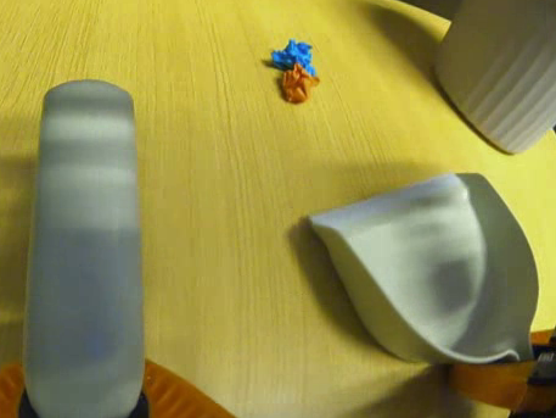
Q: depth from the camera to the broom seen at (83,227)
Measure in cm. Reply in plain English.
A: Roughly 11.1 cm from the viewpoint.
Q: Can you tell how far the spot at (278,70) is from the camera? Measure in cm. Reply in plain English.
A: Approximately 35.4 cm.
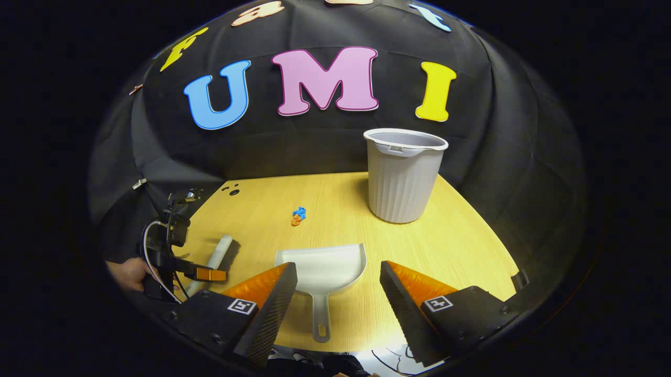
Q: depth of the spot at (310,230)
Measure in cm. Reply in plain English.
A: Roughly 45.6 cm from the viewpoint.
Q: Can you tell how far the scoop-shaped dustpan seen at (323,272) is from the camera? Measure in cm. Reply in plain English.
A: Approximately 32.6 cm.
